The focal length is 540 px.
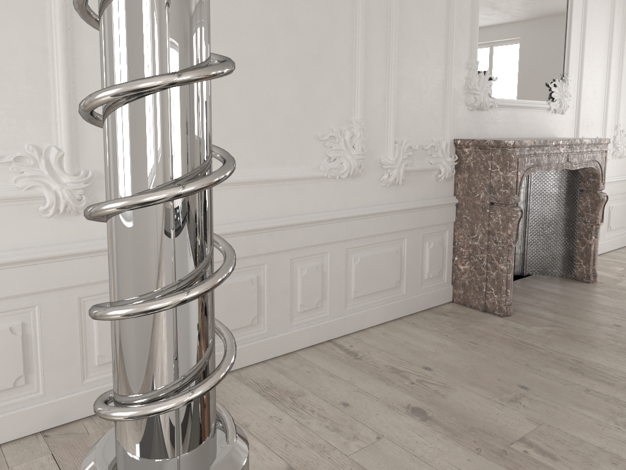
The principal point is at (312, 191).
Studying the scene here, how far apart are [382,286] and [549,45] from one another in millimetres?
2711

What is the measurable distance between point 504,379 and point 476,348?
0.41 meters

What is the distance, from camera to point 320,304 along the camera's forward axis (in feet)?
10.8

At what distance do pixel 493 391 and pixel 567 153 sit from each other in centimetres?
218

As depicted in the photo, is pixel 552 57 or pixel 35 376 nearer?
pixel 35 376

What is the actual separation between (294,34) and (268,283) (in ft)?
4.57

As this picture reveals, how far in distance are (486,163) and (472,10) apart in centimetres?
114

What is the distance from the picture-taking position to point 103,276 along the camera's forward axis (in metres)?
2.44

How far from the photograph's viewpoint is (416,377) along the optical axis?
9.47ft

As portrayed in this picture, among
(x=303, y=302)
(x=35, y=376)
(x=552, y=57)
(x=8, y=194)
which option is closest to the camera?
(x=8, y=194)

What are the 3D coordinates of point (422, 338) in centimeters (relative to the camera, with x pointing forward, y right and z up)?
(342, 69, -93)

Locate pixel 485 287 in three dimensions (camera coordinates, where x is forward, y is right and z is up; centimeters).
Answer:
(389, 124, -69)

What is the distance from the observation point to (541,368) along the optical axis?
9.83 feet

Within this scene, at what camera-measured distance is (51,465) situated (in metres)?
2.12

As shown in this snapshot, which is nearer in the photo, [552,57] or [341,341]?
[341,341]

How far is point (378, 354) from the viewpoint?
318cm

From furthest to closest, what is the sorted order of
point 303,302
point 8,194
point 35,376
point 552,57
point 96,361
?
1. point 552,57
2. point 303,302
3. point 96,361
4. point 35,376
5. point 8,194

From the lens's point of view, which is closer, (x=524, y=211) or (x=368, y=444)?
(x=368, y=444)

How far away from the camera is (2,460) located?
2145mm

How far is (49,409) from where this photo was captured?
235 cm

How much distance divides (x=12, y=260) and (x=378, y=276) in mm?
2185

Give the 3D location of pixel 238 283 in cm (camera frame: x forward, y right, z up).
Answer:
(290, -40, -49)

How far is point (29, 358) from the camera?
2296mm
